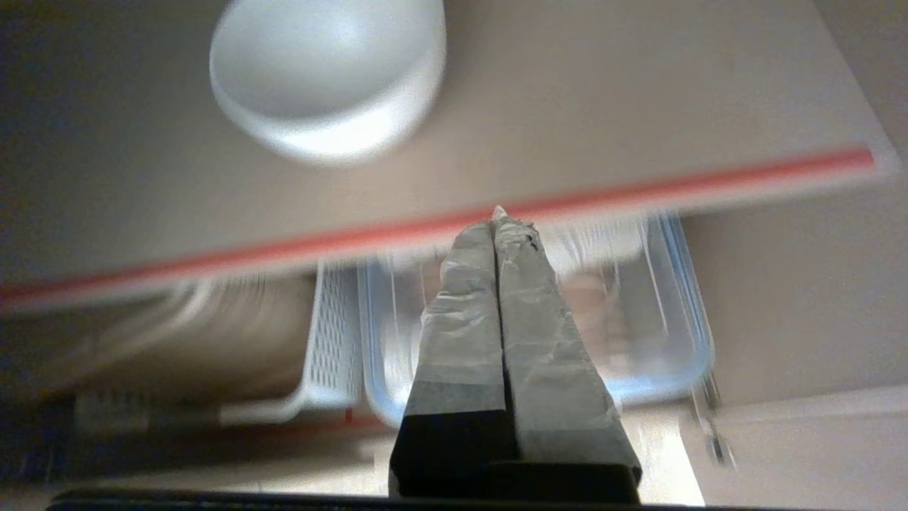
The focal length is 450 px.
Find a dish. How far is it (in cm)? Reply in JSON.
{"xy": [327, 79], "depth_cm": 25.9}
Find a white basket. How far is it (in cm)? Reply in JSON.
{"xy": [330, 341], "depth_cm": 51.6}
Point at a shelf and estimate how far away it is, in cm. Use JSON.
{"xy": [639, 187], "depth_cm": 23.4}
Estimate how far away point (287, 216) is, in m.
0.263
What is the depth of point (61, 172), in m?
0.306
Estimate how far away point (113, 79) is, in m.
0.331
